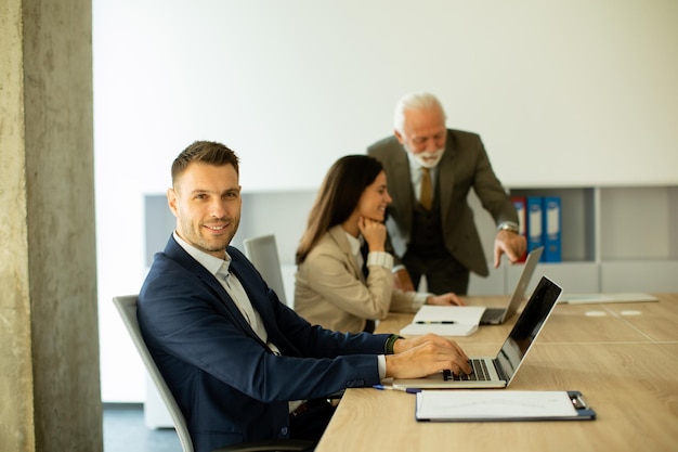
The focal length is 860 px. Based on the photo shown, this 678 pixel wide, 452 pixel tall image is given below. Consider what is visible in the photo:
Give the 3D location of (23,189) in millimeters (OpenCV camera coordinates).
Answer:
(-902, -105, 2447)

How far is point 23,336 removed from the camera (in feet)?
8.09

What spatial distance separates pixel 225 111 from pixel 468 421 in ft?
12.4

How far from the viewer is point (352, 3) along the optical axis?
505 centimetres

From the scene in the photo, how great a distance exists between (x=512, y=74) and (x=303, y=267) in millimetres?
2375

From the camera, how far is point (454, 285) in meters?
4.15

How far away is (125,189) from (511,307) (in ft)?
9.57

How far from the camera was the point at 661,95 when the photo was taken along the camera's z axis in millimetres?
4926

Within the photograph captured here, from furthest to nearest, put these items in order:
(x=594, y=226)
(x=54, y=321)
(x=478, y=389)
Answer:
(x=594, y=226) > (x=54, y=321) > (x=478, y=389)

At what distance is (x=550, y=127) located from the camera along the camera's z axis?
498cm

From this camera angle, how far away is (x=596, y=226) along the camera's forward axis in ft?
15.7

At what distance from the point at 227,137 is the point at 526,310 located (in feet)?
10.4

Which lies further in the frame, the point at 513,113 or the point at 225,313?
the point at 513,113

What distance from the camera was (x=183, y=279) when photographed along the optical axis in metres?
1.98

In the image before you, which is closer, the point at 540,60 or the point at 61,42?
the point at 61,42

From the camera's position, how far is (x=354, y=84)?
5070 mm

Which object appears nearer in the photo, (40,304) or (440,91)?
(40,304)

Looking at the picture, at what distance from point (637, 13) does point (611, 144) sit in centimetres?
76

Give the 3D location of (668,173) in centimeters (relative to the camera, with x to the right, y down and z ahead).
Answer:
(190, -30, 495)

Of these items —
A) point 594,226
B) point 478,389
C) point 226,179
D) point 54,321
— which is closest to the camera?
point 478,389

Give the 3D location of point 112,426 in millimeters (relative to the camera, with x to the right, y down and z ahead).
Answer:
(-1273, 1124, 4805)

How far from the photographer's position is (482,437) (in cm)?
149

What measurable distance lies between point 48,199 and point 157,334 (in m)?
0.88
